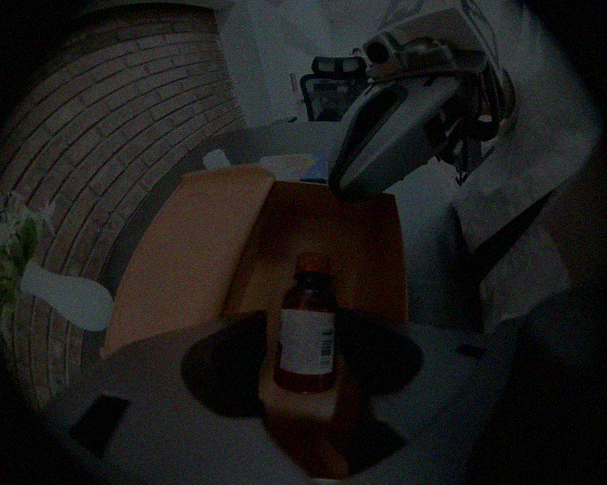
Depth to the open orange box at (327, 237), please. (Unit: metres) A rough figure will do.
0.16

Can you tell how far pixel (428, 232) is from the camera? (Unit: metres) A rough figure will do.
0.16

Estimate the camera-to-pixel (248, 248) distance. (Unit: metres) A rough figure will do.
0.13

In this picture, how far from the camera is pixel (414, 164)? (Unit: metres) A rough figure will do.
0.06

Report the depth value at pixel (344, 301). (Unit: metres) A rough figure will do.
0.13

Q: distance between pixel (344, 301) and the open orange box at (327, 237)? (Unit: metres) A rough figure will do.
0.07

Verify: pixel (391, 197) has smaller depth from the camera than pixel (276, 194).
Yes.

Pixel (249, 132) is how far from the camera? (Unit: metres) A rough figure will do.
0.41

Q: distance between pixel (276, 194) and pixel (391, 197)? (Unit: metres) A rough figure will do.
0.12

